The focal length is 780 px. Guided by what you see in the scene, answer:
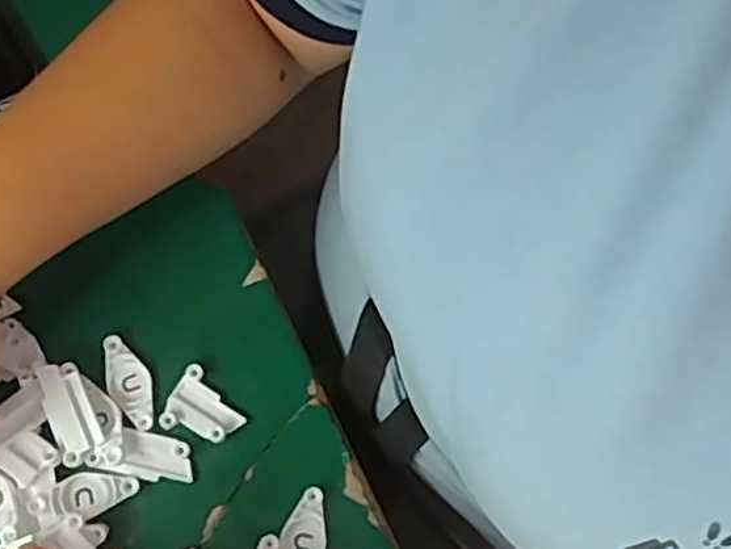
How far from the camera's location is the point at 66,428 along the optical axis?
1.330ft

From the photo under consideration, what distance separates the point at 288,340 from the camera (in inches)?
17.51

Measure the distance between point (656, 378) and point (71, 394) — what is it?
30.0 cm

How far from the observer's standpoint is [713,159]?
22.1 cm

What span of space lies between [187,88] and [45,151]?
7.2 centimetres

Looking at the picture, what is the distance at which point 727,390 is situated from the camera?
8.96 inches

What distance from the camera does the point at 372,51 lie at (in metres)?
0.300

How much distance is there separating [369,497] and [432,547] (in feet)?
0.406

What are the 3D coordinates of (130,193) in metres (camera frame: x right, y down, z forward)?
(-0.118, -0.041, 0.388)

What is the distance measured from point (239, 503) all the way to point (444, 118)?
0.243 m

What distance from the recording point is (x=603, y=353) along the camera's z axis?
248 mm

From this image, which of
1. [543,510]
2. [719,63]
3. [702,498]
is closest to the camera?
[719,63]

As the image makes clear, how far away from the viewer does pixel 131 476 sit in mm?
408

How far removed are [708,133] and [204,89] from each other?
0.779 ft

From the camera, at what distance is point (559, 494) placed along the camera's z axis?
26.4cm

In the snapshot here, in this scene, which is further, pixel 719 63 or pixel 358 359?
pixel 358 359

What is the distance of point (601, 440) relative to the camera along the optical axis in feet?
0.822

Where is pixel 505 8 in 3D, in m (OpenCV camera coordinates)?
(0.045, -0.085, 0.253)

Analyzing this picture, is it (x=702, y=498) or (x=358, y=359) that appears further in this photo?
(x=358, y=359)

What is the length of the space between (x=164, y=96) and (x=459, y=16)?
0.536ft

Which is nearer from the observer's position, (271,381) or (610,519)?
(610,519)

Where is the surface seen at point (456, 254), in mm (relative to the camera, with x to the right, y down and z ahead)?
(32, -7, 280)

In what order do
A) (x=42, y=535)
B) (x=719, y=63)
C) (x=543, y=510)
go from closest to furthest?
1. (x=719, y=63)
2. (x=543, y=510)
3. (x=42, y=535)
